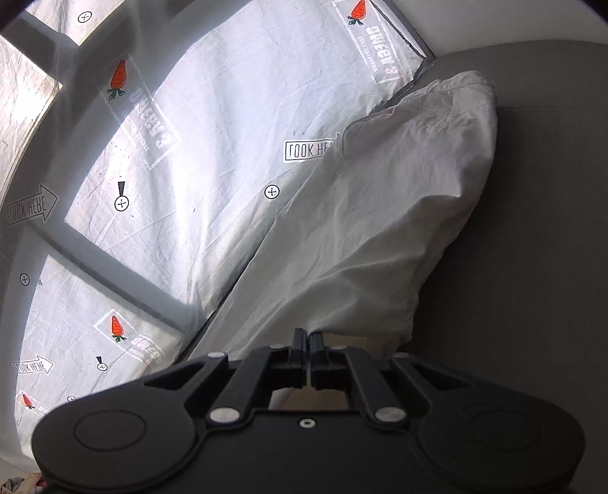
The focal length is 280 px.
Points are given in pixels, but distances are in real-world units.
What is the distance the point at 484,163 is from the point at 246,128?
0.408m

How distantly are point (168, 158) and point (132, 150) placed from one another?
0.068 m

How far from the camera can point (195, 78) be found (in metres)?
0.382

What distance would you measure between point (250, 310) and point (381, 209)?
9.50 inches

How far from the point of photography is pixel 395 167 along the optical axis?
0.338 m

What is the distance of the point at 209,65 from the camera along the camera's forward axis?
382 mm

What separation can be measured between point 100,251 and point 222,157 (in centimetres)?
28.8

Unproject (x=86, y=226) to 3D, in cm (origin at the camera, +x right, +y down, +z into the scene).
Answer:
(-39.6, -6.6, 38.3)

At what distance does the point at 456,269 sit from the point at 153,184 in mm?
466

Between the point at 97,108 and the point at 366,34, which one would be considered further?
the point at 366,34

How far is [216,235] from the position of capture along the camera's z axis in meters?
0.529

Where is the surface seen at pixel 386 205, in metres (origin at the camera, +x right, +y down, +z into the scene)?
(0.090, -0.069, 0.319)

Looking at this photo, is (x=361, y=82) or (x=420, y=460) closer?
(x=420, y=460)

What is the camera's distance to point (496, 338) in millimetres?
186

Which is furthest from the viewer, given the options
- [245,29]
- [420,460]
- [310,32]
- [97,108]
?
[310,32]

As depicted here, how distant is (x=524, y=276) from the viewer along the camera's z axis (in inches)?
7.57

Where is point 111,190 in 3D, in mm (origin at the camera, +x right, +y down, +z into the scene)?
(-340, -126, 386)

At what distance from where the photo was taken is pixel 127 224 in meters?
0.423

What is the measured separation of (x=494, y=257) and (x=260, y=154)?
440 millimetres

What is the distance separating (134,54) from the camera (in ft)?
1.006

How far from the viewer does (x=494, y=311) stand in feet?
0.651

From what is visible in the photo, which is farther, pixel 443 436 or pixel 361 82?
pixel 361 82

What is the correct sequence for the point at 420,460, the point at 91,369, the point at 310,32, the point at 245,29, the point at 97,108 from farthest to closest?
the point at 91,369
the point at 310,32
the point at 245,29
the point at 97,108
the point at 420,460
